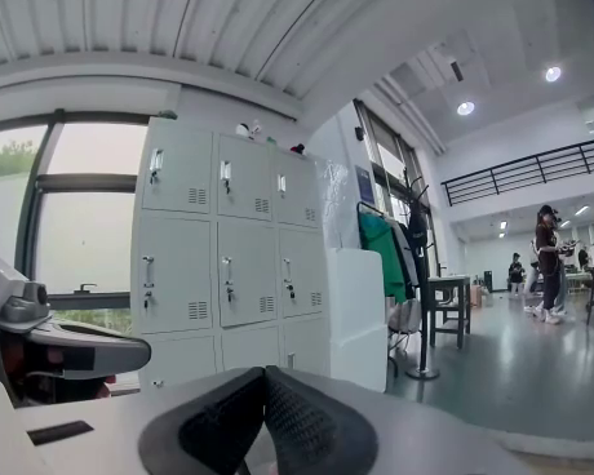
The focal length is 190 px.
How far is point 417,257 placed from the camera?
1535 millimetres

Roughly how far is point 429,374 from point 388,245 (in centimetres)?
114.2

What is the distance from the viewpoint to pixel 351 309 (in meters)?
1.04

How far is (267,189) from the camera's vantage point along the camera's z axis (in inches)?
36.94

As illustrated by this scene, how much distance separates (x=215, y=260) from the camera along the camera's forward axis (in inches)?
27.81

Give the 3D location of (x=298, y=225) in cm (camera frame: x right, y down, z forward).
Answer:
(1.1, -6.3, 100.7)

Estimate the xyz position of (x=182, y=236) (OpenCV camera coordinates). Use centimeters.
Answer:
(-42.1, -1.3, 65.1)

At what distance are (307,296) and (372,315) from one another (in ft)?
1.69

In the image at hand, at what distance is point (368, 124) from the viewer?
144.44 inches

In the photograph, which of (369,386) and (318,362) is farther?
(369,386)

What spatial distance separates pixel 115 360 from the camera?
0.299 feet

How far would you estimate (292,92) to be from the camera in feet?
5.83

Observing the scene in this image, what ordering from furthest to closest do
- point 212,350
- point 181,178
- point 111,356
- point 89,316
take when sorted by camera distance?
1. point 89,316
2. point 181,178
3. point 212,350
4. point 111,356

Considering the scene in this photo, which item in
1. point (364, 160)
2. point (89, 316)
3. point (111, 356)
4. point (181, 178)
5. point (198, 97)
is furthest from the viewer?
point (364, 160)

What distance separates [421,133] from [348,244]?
531.6 cm

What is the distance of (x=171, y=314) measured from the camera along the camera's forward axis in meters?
0.56

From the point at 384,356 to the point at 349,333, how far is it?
437mm

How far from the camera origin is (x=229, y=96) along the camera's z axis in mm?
1487

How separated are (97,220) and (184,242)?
97.2cm

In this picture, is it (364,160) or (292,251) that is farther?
(364,160)

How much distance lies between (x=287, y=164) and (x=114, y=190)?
3.991 feet

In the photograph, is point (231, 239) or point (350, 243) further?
point (350, 243)

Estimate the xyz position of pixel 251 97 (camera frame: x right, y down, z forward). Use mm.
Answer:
(-360, -1254, 1550)
